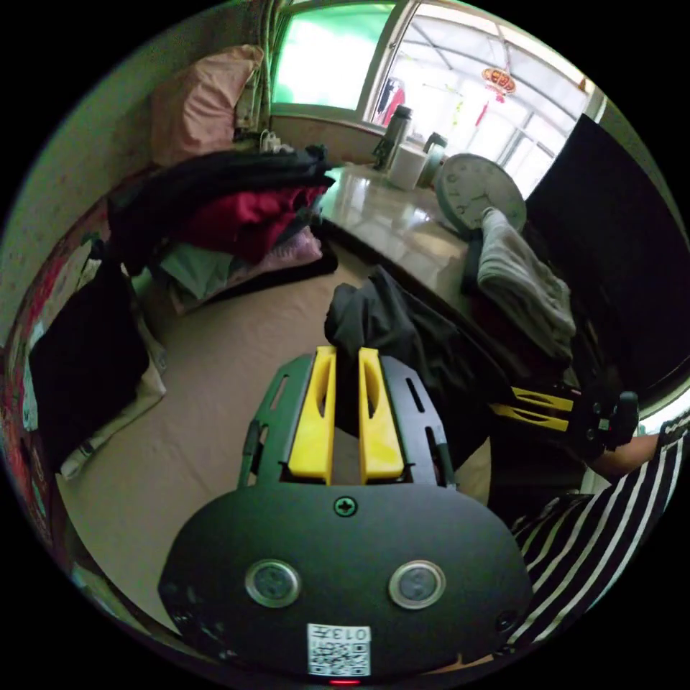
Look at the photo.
Need depth of pixel x=522, y=347 from the camera. I need it in m. Format: JSON
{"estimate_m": 0.36}
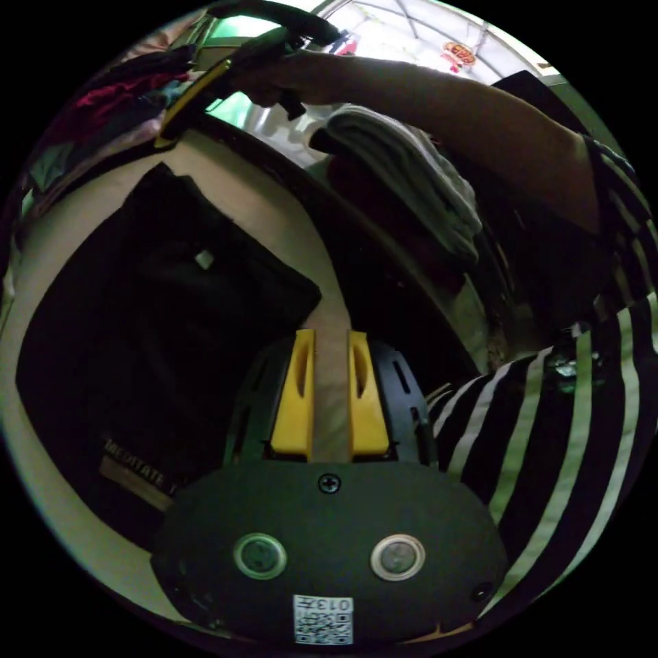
Need depth of pixel x=235, y=286 from the camera. I need it in m. Format: JSON
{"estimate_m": 0.19}
